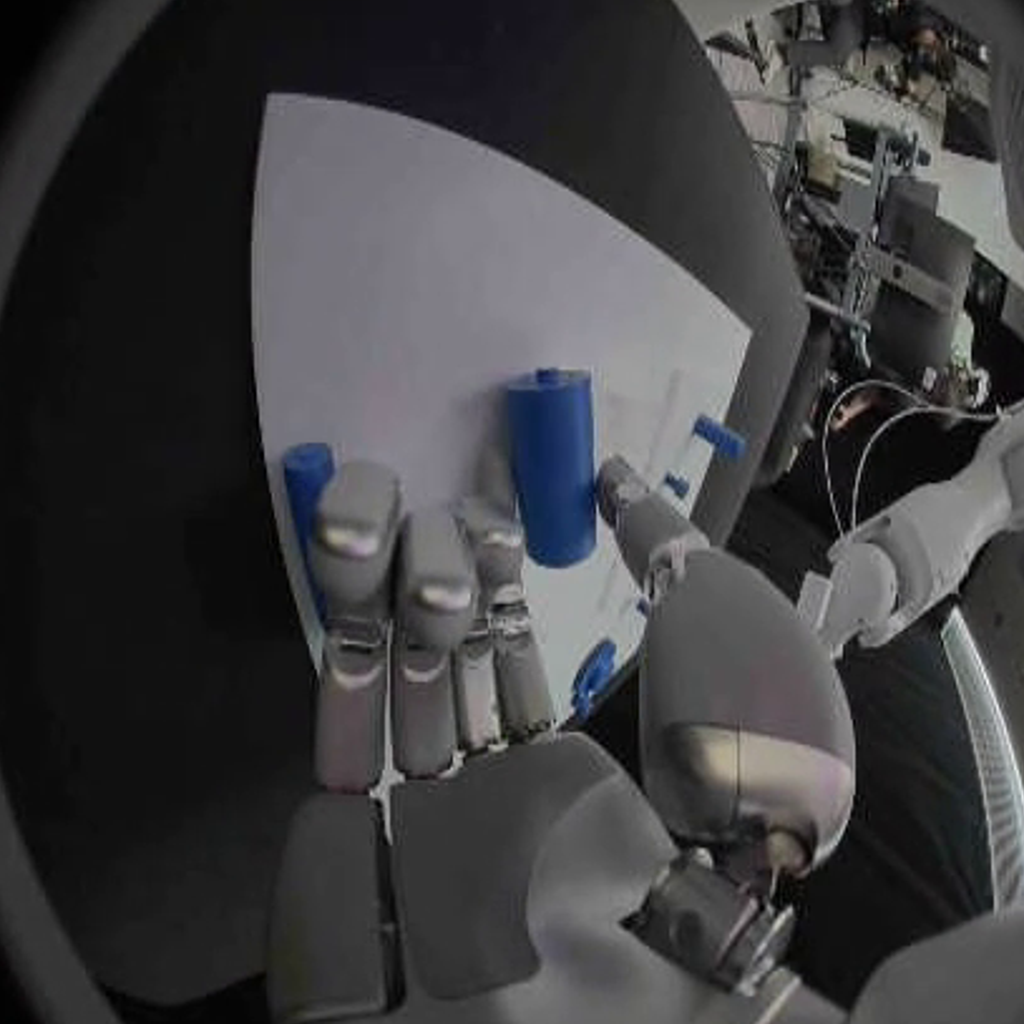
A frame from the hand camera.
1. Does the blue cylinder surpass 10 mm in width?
Yes
